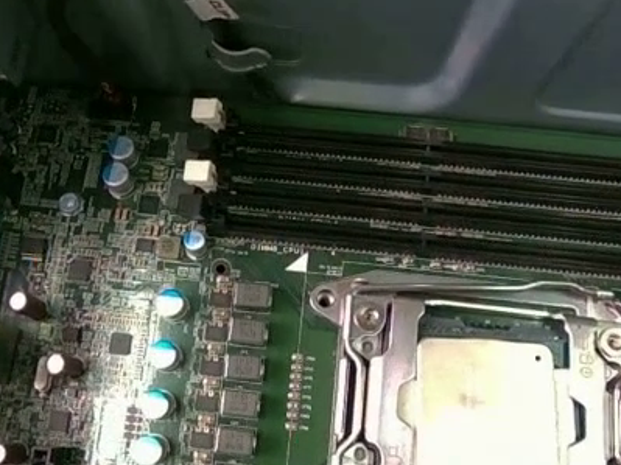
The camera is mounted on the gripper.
true distance the spot at pixel (207, 322) to the green motherboard at pixel (279, 350):
2 cm
the spot at pixel (206, 36) range from camera:
18 cm
the green motherboard at pixel (279, 350) z distance from camera:
18 cm
the spot at pixel (378, 255) depth from viewpoint:
19 cm
distance camera to the spot at pixel (416, 145):
20 cm
